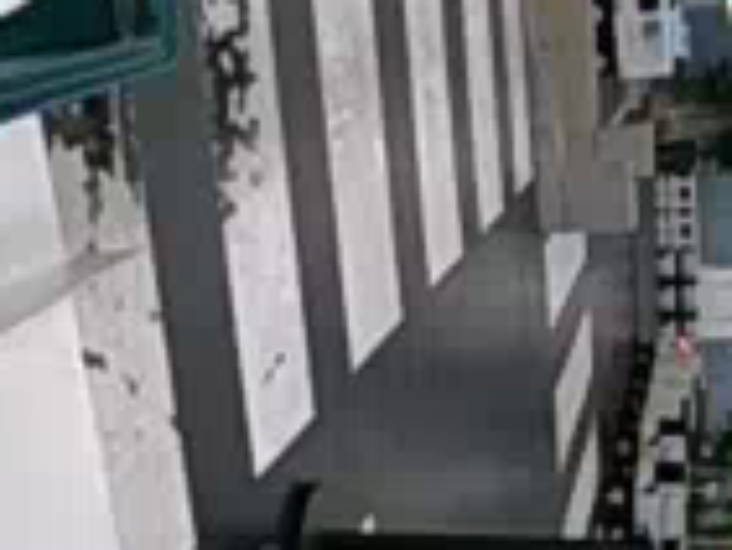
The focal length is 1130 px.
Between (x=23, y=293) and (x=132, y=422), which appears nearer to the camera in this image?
(x=23, y=293)

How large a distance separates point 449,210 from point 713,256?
31.146ft

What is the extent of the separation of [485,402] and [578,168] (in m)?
2.17

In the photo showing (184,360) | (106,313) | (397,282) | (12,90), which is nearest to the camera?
(12,90)

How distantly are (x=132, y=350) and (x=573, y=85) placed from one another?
5.34 meters

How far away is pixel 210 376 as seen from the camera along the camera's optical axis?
2.44 meters

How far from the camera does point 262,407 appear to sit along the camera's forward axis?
269.6cm

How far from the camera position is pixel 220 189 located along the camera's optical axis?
2.51 meters

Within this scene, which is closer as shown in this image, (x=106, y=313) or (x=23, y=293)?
(x=23, y=293)

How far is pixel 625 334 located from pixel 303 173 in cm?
911.6

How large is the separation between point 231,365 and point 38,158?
1980 millimetres

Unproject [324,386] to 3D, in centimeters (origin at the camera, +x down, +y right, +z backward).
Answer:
(30.6, -11.1, -311.0)

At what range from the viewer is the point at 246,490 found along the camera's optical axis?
8.542 ft

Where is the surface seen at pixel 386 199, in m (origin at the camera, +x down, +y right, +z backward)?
(-0.249, 0.072, -3.708)

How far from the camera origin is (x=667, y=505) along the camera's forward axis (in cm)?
943.6

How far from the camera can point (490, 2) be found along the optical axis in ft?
17.65

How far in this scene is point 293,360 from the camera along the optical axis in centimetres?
289.2

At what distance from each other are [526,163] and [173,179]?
414.3 centimetres

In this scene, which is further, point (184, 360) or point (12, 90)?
point (184, 360)

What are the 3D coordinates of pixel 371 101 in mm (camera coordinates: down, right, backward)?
(-552, 20, -3566)

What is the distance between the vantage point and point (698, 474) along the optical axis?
33.701 feet

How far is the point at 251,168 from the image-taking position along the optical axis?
267.8 cm

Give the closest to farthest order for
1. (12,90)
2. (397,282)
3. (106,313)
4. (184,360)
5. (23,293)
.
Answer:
1. (12,90)
2. (23,293)
3. (106,313)
4. (184,360)
5. (397,282)
